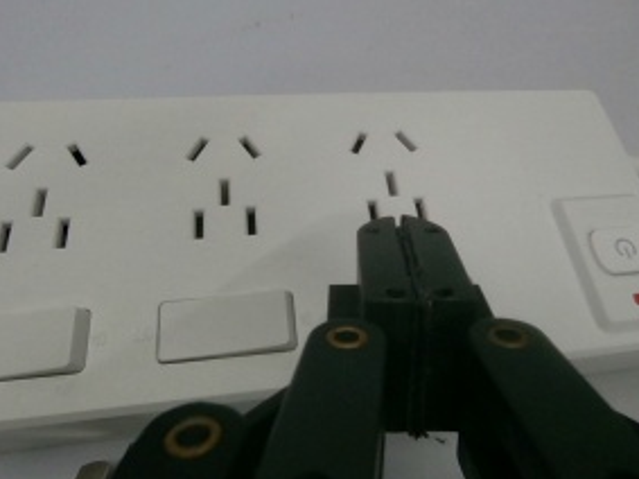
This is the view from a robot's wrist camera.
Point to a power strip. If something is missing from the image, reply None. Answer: (206, 254)
